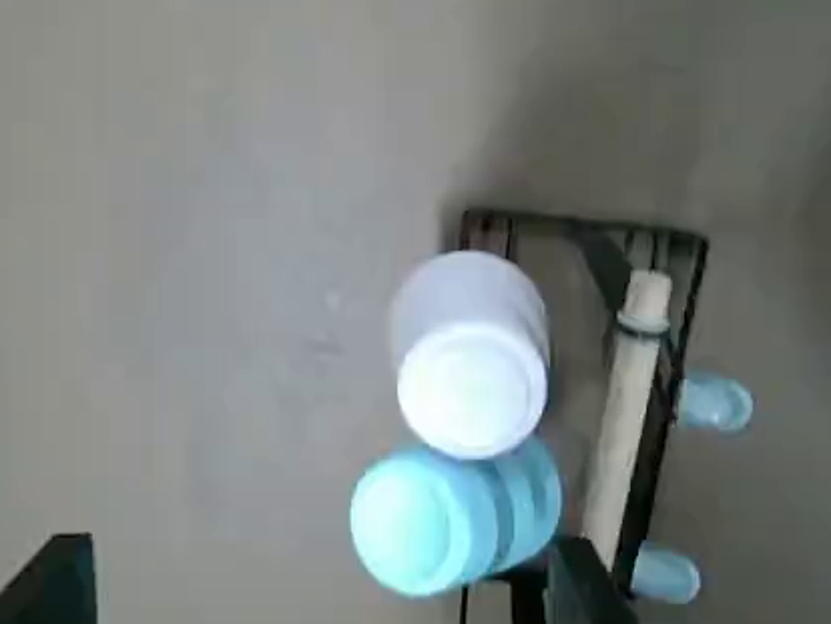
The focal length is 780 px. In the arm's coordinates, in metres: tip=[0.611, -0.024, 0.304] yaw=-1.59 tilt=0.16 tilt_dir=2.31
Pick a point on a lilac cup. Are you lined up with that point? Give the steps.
Lilac cup: pixel (472, 350)
Spot straight below the gripper: (401, 324)
Offset right in the image: about 0.028 m
Offset up in the image: about 0.001 m
Image right, in the arm's axes = (cos(yaw), sin(yaw)) = (cos(-1.59), sin(-1.59)) = (-0.019, -1.000)
Image up, in the arm's axes = (-sin(yaw), cos(yaw)) = (1.000, -0.019)
Move = offset right * image right + offset up * image up = 0.028 * (-0.019, -1.000) + 0.001 * (1.000, -0.019) = (0.000, -0.028) m
New position = tip + move = (0.611, -0.024) + (0.000, -0.028) = (0.611, -0.052) m
Distance to move = sqrt(0.000^2 + (-0.028)^2) = 0.028 m
Lined up (within 0.02 m)? 0.028 >= 0.02, so no
